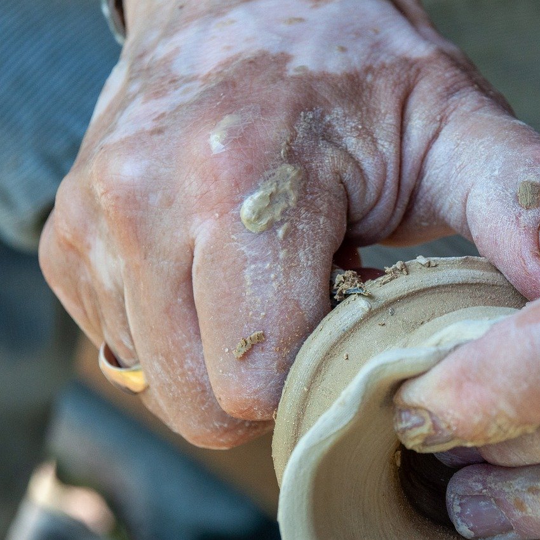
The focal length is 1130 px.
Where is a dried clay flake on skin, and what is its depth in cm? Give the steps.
Position in the image: (272, 197)
Endpoints: (247, 229), (297, 167)
Apparent size = sqrt((297 - 247)^2 + (229 - 167)^2) = 80 px
Real size: about 1.5 cm
Distance = focal length * real size / apparent size = 1130 * 1.5 / 80 = 21.2 cm
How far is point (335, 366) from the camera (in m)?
0.203
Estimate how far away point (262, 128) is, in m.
0.217
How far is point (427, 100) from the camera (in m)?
0.233
